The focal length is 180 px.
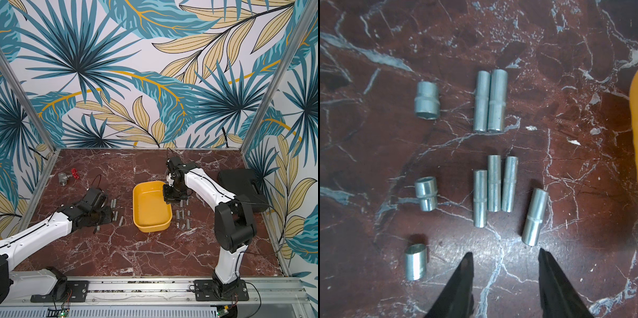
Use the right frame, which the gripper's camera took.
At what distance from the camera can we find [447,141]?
158 mm

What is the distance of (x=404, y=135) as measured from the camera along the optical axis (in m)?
0.155

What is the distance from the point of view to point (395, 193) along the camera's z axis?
0.156m

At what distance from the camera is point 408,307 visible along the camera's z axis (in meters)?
0.159

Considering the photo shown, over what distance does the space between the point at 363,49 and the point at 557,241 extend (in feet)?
0.753

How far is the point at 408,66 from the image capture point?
15.4cm

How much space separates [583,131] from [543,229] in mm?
103

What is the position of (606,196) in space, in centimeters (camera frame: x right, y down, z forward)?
(14.1, 3.9, 17.6)

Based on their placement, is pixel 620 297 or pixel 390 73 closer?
pixel 390 73

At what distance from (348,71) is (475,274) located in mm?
184

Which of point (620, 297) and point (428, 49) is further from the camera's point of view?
point (620, 297)

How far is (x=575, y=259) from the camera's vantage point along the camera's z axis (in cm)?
17.4

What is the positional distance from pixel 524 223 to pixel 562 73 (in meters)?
0.143

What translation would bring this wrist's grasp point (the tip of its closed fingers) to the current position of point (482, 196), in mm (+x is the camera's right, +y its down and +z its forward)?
(-12, -20, 59)

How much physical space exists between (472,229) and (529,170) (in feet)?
0.239

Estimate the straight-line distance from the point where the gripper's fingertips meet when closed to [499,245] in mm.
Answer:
75

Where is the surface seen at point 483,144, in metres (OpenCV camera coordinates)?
(0.005, -0.012, 0.162)

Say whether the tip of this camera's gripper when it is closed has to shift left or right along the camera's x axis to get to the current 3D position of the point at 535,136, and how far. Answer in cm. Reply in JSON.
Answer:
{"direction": "right", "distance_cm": 4.0}

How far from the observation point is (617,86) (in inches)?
6.85

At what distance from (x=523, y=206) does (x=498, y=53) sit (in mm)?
134

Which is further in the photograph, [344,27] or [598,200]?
[598,200]

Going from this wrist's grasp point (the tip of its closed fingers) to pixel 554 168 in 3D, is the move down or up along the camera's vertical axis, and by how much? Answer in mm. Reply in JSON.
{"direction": "up", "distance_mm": 41}

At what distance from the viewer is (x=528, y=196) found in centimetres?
16.7

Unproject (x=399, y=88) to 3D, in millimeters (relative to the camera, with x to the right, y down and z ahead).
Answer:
(-61, -53, 154)

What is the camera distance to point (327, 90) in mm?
149
